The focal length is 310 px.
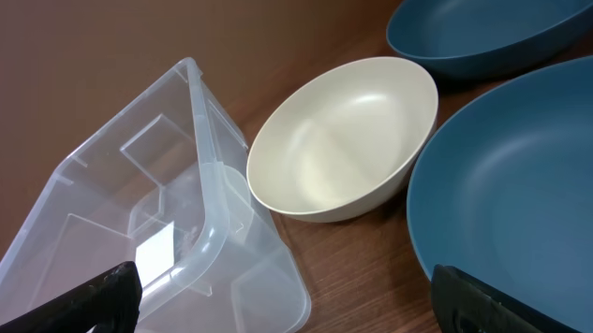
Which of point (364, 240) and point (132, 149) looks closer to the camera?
point (364, 240)

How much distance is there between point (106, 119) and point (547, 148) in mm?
628

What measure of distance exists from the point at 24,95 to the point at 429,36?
2.060ft

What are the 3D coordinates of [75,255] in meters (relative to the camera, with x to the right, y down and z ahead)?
(-0.264, 0.107, 0.357)

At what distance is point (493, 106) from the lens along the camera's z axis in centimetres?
21.9

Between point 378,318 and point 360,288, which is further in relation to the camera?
point 360,288

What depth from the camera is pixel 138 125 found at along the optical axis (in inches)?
17.57

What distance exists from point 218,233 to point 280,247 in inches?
4.80

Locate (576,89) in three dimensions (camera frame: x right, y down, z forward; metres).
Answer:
(0.189, -0.052, 0.206)

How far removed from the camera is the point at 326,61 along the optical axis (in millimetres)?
493

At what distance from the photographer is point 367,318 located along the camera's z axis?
21.5cm

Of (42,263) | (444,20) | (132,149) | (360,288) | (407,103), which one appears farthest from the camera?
(132,149)

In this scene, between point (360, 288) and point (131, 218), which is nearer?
point (360, 288)

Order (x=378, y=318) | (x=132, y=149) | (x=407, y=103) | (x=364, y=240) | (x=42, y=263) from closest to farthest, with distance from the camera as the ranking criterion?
(x=378, y=318) < (x=364, y=240) < (x=407, y=103) < (x=42, y=263) < (x=132, y=149)

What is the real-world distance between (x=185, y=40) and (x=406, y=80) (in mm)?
397

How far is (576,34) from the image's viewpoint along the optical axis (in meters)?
0.235

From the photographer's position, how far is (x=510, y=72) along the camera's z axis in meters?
0.268

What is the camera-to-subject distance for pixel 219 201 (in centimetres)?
18.0

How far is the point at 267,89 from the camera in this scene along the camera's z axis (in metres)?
0.547

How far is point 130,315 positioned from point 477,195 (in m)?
0.230

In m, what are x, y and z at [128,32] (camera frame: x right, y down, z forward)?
(-0.272, -0.218, 0.486)

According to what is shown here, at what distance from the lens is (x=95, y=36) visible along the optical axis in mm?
475

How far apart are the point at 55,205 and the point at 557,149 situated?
0.521 m
